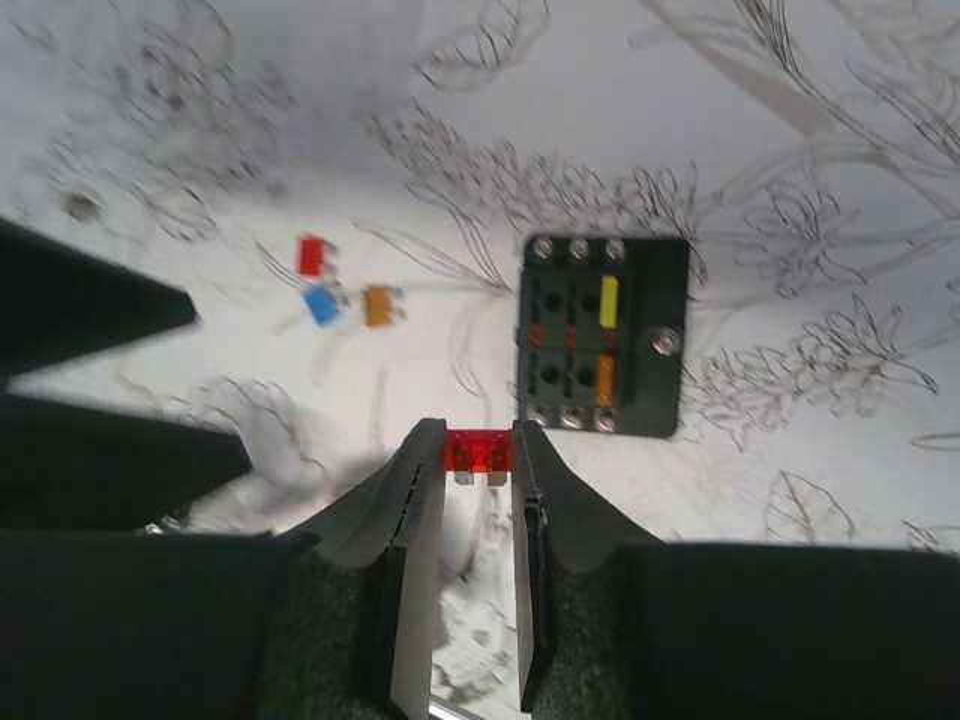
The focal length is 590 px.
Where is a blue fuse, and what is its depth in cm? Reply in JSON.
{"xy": [321, 300], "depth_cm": 29.2}
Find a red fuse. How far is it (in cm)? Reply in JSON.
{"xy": [474, 450], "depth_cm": 15.0}
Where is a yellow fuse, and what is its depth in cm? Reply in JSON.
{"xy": [608, 285], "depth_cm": 23.0}
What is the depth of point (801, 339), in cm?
23.9
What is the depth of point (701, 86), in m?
0.24
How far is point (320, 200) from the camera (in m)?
0.29
